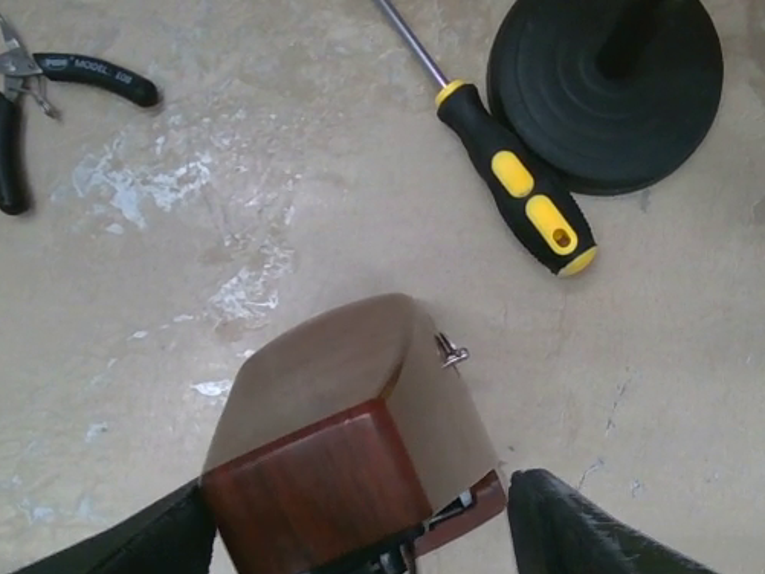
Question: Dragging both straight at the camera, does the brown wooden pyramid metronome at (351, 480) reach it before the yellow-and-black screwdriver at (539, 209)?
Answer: yes

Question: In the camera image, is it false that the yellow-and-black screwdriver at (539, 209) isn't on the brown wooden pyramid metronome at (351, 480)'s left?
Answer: no

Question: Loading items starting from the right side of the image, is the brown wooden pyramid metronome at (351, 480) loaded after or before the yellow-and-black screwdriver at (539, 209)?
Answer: after

